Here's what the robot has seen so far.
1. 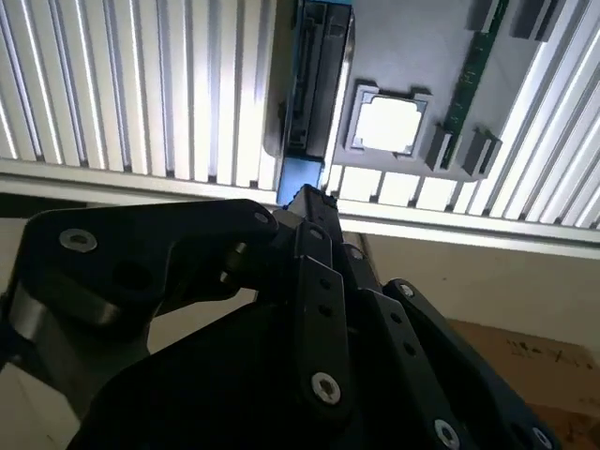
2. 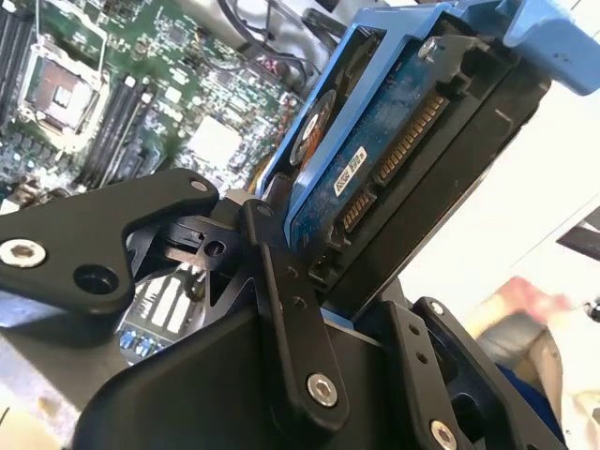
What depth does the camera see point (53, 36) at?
Depth: 36.6 centimetres.

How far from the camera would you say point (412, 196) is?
Roughly 9.4 centimetres from the viewpoint.

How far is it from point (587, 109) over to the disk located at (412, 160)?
I'd say 46.0 centimetres.

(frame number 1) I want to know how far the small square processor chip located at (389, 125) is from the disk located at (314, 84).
Roughly 15.9 centimetres in a straight line.

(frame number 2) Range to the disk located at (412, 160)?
9.2 centimetres.

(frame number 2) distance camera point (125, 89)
About 38.9 centimetres.

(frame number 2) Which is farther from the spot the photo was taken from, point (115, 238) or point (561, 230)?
The more distant is point (561, 230).

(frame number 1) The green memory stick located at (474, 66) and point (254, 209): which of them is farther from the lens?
The green memory stick located at (474, 66) sits farther back.

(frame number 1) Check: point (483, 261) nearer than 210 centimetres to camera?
Yes

